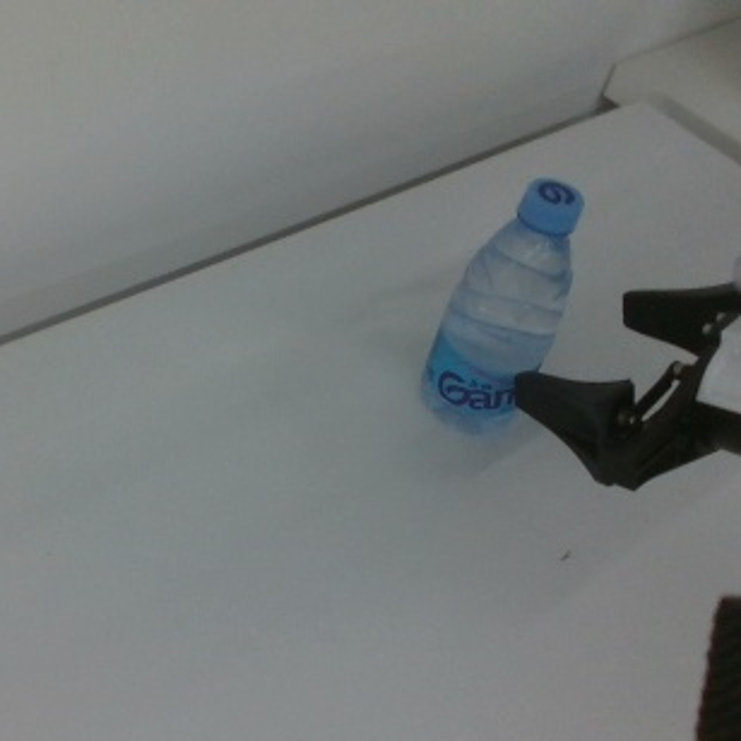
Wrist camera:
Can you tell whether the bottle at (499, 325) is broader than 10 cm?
no

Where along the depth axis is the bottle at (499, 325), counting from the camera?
62.3 cm

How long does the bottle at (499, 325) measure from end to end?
15.7 cm

